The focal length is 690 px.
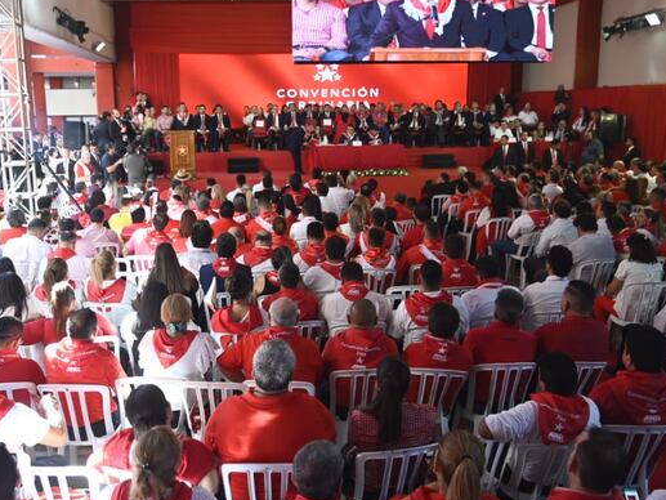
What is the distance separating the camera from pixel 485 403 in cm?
378

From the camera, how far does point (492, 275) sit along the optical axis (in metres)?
5.10

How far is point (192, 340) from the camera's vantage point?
3.51 meters

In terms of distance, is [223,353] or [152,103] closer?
[223,353]

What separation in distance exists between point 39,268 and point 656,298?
193 inches

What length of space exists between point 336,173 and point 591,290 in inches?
326

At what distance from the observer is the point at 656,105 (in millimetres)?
14189

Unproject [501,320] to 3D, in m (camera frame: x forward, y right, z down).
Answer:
(3.84, 0.92, 0.38)

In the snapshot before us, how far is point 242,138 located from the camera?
17.9 meters

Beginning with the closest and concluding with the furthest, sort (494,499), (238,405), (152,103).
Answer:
(494,499) < (238,405) < (152,103)

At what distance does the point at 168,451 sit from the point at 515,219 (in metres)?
5.84

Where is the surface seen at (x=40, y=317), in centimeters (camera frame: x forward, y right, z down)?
(406, -177, 41)

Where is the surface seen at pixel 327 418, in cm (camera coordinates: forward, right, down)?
(278, -2, 68)

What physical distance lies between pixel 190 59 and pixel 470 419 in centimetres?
1599

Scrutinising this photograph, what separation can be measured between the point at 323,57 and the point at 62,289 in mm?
8395

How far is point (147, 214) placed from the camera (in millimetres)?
8544

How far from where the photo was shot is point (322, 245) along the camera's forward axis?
18.2ft

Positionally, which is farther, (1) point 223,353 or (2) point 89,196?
(2) point 89,196

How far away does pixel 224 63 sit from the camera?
18133 mm

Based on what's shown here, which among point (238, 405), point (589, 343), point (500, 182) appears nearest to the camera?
point (238, 405)

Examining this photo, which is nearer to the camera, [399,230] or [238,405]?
[238,405]

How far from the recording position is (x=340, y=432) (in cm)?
365

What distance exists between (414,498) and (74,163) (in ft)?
37.8
